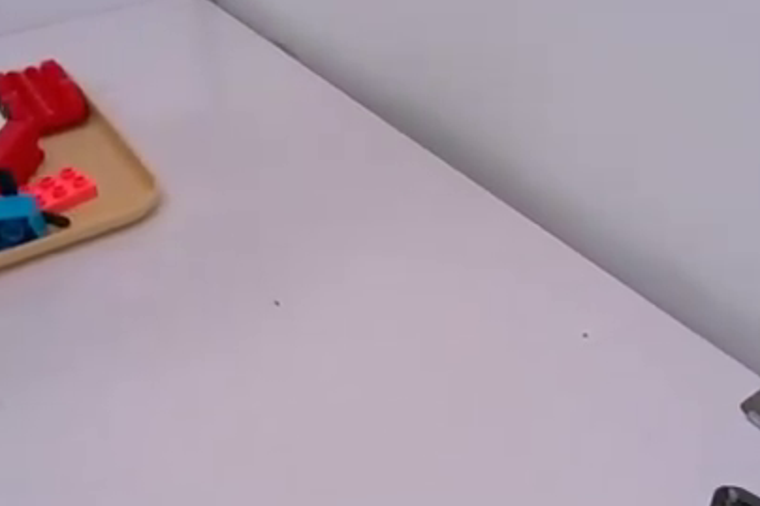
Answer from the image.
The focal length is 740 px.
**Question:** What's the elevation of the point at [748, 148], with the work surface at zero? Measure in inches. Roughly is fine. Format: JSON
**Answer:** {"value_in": 4}

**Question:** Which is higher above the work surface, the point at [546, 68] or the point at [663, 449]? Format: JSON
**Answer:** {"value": "point at [546, 68]"}

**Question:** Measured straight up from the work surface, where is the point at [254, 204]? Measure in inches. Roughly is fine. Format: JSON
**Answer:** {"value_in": 0}

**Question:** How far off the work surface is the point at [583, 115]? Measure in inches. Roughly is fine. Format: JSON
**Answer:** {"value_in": 3}

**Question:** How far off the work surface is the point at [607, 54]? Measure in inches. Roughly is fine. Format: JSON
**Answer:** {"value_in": 4}

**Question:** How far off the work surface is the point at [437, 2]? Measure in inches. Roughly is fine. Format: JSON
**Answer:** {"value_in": 4}

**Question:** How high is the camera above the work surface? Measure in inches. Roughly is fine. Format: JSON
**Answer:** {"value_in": 11}

